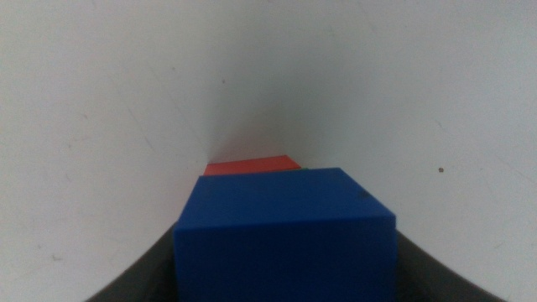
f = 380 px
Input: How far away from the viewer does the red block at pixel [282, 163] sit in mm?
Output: In this image, the depth of the red block at pixel [282, 163] is roughly 225 mm.
